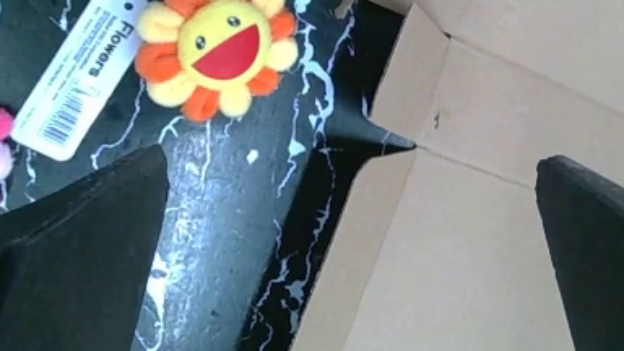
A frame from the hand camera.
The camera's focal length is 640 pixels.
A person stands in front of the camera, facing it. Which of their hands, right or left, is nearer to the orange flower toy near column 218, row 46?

right

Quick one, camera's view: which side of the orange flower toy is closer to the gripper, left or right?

right

